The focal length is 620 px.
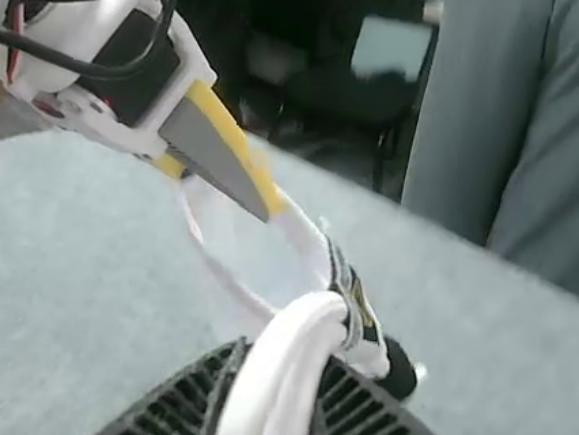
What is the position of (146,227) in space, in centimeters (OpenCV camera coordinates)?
(-13.3, 1.0, 57.6)

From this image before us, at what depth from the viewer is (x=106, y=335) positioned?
451 mm

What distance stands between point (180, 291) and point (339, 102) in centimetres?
133.7

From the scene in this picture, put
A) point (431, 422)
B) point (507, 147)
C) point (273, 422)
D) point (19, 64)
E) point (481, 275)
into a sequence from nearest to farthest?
1. point (273, 422)
2. point (19, 64)
3. point (431, 422)
4. point (481, 275)
5. point (507, 147)

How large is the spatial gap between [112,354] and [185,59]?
0.890ft

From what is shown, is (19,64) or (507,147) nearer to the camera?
(19,64)

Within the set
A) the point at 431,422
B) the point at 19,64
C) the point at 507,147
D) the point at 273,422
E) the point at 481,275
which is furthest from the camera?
the point at 507,147

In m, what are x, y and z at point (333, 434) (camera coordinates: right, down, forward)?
(0.007, 0.036, 0.101)

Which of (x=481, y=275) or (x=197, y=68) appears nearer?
(x=197, y=68)

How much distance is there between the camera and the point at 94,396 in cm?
40.1

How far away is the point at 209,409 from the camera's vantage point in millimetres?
107

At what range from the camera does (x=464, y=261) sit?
568 mm

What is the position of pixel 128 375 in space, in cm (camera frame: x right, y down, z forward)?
(-11.0, 10.8, 41.8)

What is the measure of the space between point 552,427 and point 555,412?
1.5 centimetres

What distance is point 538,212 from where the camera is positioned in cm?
91.7

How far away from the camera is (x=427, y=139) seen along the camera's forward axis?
961mm

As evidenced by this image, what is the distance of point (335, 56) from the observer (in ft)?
6.524

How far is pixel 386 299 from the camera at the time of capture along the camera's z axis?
1.674ft

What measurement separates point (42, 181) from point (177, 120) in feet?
1.467

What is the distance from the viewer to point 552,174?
884 millimetres

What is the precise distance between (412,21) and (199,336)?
5.149 ft

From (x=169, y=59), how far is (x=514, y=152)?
787 mm
